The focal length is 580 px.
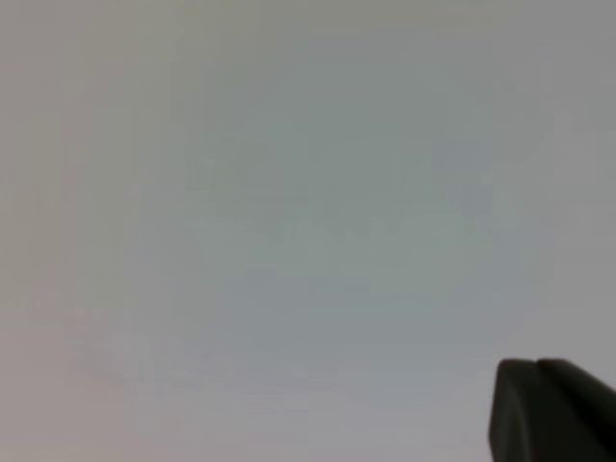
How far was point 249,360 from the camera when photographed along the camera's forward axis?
53.8 centimetres

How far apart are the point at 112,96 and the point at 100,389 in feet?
0.88

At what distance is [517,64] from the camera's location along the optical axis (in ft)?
1.53

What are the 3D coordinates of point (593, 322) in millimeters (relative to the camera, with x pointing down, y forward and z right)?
(66, 520, 260)

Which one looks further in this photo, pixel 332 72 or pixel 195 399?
pixel 195 399

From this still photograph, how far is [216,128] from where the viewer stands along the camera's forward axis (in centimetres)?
48.2

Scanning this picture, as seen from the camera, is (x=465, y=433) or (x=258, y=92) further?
(x=465, y=433)

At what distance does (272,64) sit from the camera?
18.41 inches

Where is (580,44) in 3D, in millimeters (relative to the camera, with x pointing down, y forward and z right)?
(-159, 460, 221)

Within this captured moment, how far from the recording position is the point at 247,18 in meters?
0.46

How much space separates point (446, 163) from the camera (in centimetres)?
48.4

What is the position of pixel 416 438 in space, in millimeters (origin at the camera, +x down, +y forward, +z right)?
(179, 555, 112)

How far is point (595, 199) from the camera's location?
0.49 meters

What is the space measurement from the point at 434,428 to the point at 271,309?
192 mm

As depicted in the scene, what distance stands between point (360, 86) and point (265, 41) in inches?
3.26

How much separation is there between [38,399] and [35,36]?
32.6cm

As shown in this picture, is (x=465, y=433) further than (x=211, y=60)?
Yes

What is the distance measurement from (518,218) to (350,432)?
0.813 feet

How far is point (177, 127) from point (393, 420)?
1.078 ft

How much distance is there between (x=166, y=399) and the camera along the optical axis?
551 millimetres

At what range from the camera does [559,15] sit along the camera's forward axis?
0.46 meters
